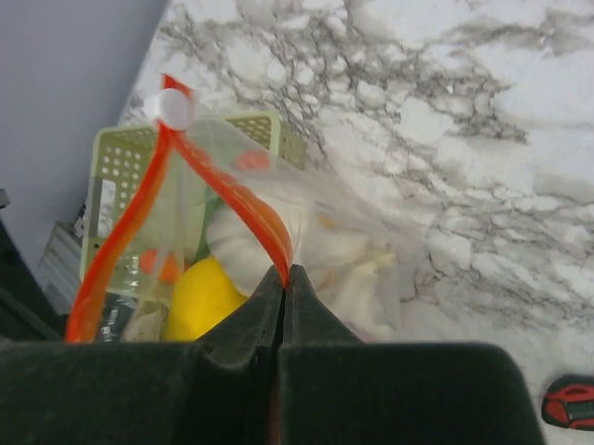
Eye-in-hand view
Farther one, pixel (x=37, y=127) or pixel (x=484, y=375)? -> pixel (x=37, y=127)
Given 56 mm, is pixel (x=345, y=330) nearer the camera than that? Write 1 for yes and 0 for no. -> 0
pixel (x=140, y=54) or pixel (x=391, y=165) nearer to camera -> pixel (x=391, y=165)
